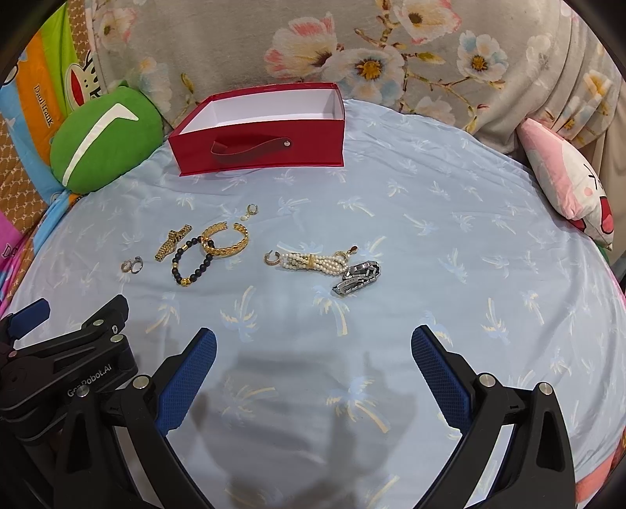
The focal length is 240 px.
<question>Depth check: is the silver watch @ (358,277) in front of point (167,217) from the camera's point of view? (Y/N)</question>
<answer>Y</answer>
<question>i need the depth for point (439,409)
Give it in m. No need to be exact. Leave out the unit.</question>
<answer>0.16</answer>
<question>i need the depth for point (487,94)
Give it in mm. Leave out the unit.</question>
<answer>423</answer>
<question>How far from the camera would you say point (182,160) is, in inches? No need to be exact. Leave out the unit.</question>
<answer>15</answer>
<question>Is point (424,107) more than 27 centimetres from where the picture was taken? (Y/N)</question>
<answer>Y</answer>
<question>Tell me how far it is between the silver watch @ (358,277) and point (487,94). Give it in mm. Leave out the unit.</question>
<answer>681</answer>
